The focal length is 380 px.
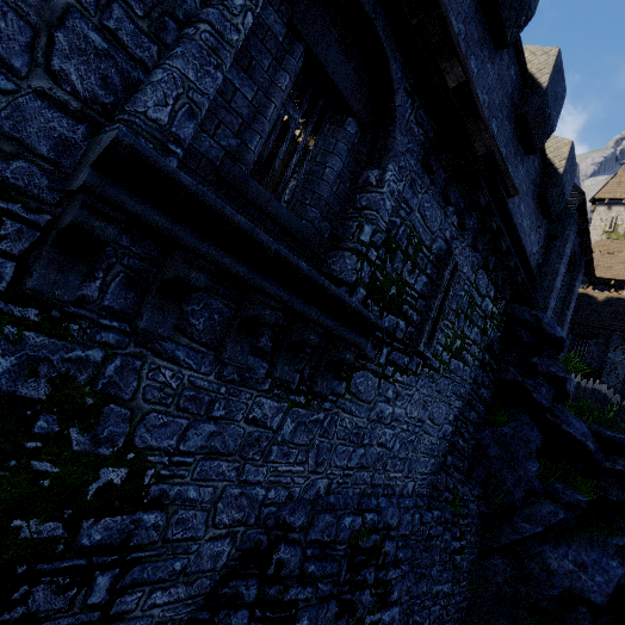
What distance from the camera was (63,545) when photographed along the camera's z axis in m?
3.68

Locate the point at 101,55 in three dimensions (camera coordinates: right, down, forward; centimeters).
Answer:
(-171, -209, 314)

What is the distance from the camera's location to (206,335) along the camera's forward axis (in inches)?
170

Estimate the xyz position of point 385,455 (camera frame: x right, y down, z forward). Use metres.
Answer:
(1.51, 2.91, 7.80)

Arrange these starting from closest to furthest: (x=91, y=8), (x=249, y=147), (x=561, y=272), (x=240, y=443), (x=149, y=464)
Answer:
(x=91, y=8), (x=149, y=464), (x=249, y=147), (x=240, y=443), (x=561, y=272)

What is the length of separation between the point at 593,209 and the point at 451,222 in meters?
39.4

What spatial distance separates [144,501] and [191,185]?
130 inches

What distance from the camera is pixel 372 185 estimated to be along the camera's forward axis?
19.7ft

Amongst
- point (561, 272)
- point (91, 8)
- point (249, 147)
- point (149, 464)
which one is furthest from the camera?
point (561, 272)

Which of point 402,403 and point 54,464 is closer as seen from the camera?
point 54,464

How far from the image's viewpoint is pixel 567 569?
37.3 feet

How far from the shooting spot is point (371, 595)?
7.41m

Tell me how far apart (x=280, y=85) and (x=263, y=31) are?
58cm

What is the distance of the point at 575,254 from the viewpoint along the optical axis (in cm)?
1663

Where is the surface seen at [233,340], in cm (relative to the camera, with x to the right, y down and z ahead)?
(-89, 31, 434)

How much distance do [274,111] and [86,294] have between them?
3152 millimetres

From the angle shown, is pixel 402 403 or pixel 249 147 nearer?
pixel 249 147

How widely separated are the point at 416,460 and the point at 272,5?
8.91 m

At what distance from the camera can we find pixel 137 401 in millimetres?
3913

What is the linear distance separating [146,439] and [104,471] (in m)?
0.44

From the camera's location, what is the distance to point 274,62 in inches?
185

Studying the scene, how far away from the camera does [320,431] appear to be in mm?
6108

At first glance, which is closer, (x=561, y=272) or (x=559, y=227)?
(x=559, y=227)
